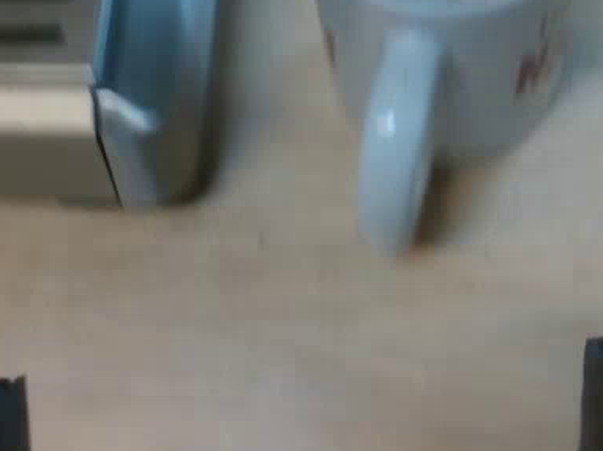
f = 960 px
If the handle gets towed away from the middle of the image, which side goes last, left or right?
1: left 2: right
1
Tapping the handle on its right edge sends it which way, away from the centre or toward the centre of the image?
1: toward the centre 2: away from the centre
1
